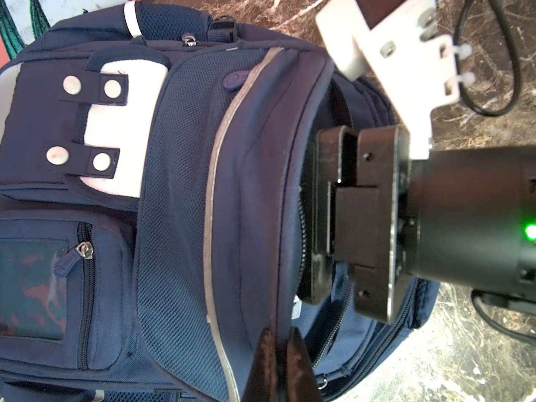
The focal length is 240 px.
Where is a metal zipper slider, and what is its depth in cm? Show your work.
Location: (83, 250)
Opposite edges: (54, 273), (93, 246)
Apparent size = √((93 − 54)² + (273 − 246)²) = 47 px
Physical size ≈ 4.1 cm
Depth = focal length × physical size ÷ apparent size = 240 × 4.1 ÷ 47 = 20.9 cm
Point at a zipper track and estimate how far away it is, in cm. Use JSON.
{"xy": [83, 227], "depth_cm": 19.6}
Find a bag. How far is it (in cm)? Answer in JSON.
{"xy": [140, 137], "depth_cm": 19.4}
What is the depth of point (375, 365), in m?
0.202
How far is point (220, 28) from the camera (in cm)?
24.7
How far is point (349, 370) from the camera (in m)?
0.194
